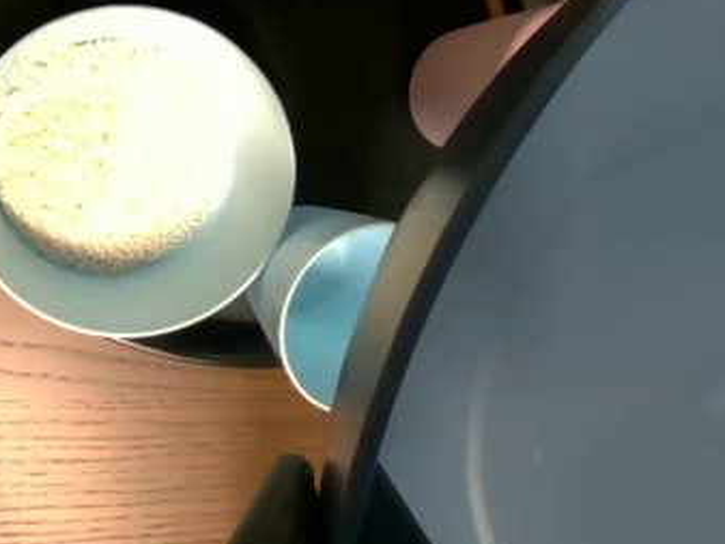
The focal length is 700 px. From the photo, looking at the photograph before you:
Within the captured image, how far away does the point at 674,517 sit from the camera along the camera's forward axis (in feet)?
0.492

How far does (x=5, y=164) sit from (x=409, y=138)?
0.599ft

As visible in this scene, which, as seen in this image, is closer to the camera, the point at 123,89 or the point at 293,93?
the point at 123,89

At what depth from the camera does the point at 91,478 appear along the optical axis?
325 mm

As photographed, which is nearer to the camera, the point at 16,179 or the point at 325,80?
the point at 16,179

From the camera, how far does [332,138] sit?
1.067 feet

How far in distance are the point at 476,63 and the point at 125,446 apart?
0.233 m

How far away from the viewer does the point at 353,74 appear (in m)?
0.321

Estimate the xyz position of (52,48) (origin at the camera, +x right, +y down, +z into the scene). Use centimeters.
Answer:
(-11.3, -8.1, 24.5)

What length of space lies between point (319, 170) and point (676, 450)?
0.712 ft

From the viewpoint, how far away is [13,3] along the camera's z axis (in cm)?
25.1

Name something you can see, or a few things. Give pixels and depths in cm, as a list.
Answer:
- light blue bowl (328, 310): 30.0 cm

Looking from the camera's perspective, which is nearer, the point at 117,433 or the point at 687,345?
the point at 687,345

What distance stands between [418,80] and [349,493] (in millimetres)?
281

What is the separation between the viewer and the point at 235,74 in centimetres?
25.6

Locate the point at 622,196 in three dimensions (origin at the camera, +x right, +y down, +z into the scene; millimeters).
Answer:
(44, -13, 120)

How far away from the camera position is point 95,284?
10.97 inches

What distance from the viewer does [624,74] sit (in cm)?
10.7
